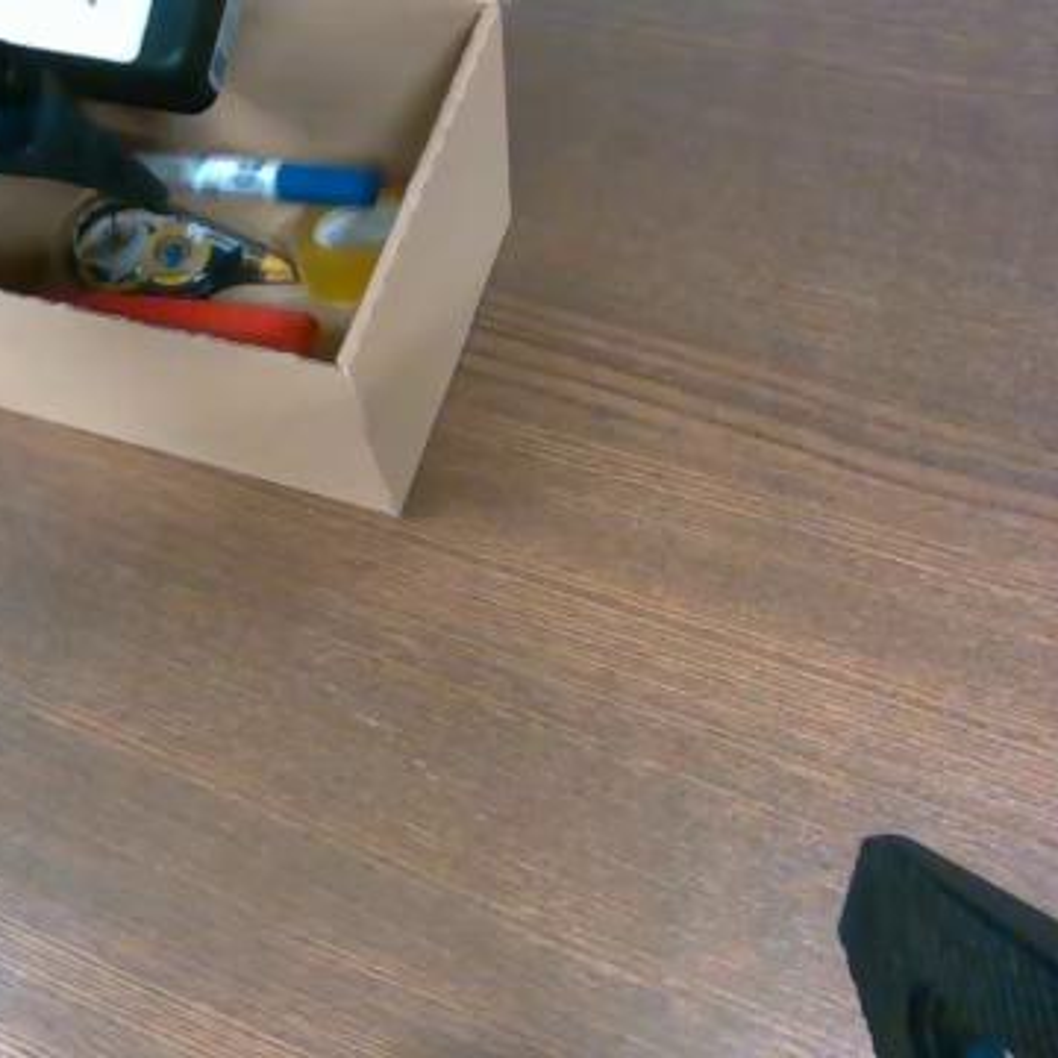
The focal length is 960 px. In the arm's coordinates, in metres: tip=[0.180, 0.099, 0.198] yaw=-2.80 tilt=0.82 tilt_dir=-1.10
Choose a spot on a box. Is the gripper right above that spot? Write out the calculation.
Box: pixel (365, 74)
Where the gripper would land: (491, 898)
Gap right in the image: about -0.030 m
Gap up in the image: about 0.261 m
Image right, in the arm's axes = (cos(yaw), sin(yaw)) = (cos(-2.80), sin(-2.80)) = (-0.942, -0.335)
Image up, in the arm's axes = (-sin(yaw), cos(yaw)) = (0.335, -0.942)
Move = gap right * image right + gap up * image up = -0.030 * (-0.942, -0.335) + 0.261 * (0.335, -0.942) = (0.116, -0.236) m
New position = tip + move = (0.180, 0.099) + (0.116, -0.236) = (0.296, -0.137) m
Distance to move = sqrt(0.116^2 + (-0.236)^2) = 0.263 m
Lined up (within 0.02 m)? 0.263 >= 0.02, so no
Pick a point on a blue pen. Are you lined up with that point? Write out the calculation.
Blue pen: pixel (216, 174)
Where the gripper would land: (491, 898)
Gap right in the image: about -0.097 m
Gap up in the image: about 0.264 m
Image right, in the arm's axes = (cos(yaw), sin(yaw)) = (cos(-2.80), sin(-2.80)) = (-0.942, -0.335)
Image up, in the arm's axes = (-sin(yaw), cos(yaw)) = (0.335, -0.942)
Move = gap right * image right + gap up * image up = -0.097 * (-0.942, -0.335) + 0.264 * (0.335, -0.942) = (0.180, -0.216) m
New position = tip + move = (0.180, 0.099) + (0.180, -0.216) = (0.360, -0.117) m
Distance to move = sqrt(0.180^2 + (-0.216)^2) = 0.281 m
Lined up (within 0.02 m)? 0.281 >= 0.02, so no
